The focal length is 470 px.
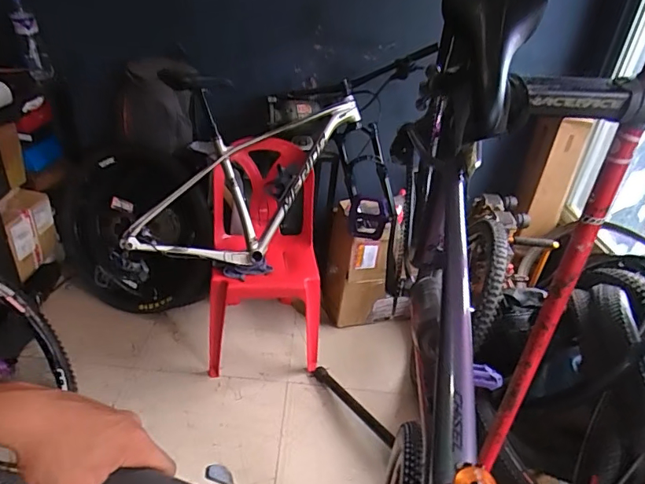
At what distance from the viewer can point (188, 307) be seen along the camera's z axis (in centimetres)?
199.8

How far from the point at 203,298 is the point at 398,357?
2.784 ft

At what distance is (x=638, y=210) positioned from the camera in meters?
2.30

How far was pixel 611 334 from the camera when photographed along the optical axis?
122.7 cm

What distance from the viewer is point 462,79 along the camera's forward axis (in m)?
0.69

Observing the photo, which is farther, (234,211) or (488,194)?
(488,194)

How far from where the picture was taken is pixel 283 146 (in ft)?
5.86

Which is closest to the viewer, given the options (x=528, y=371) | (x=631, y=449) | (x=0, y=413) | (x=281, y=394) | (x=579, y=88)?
(x=0, y=413)

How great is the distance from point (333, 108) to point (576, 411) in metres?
1.23

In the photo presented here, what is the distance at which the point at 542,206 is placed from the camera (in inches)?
80.48

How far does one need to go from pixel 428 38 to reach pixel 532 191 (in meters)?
0.78

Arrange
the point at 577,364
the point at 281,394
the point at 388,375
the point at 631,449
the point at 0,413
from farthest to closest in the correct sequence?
the point at 388,375 > the point at 281,394 > the point at 577,364 > the point at 631,449 > the point at 0,413

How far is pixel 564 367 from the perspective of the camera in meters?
1.39

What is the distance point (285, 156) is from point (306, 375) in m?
0.85

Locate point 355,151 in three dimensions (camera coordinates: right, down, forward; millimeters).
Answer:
(130, -353, 1845)

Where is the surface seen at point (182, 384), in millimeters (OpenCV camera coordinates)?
(-515, 524, 1743)

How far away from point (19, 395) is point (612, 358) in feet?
4.13

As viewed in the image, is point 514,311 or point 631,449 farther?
point 514,311

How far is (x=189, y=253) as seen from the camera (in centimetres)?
153.6

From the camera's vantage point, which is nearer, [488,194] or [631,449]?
[631,449]

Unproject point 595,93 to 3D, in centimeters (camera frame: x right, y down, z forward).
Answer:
(40.0, -21.9, 69.8)

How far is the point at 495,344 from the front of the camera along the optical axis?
146.9 centimetres

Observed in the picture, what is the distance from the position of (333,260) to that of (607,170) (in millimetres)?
1434
